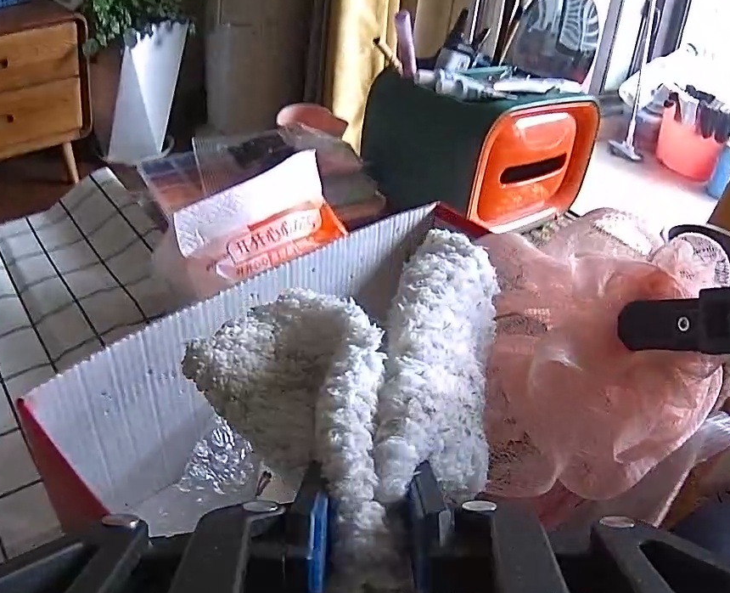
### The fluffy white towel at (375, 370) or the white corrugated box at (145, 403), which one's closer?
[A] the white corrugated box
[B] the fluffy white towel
B

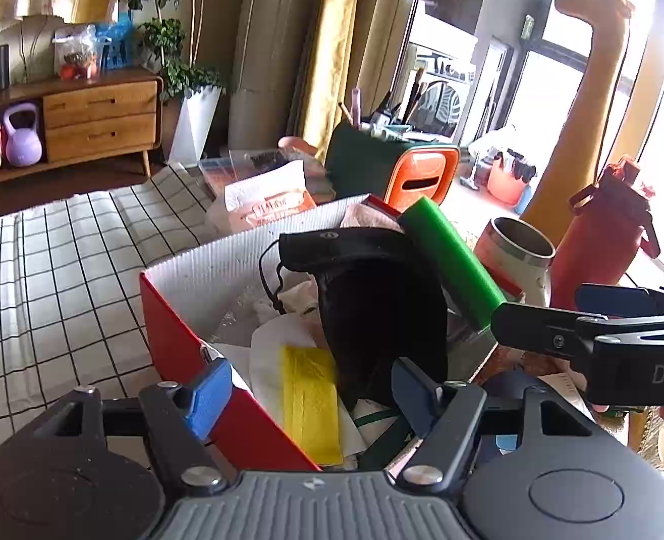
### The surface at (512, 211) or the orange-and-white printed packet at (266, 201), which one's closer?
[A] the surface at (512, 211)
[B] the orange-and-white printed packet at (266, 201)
B

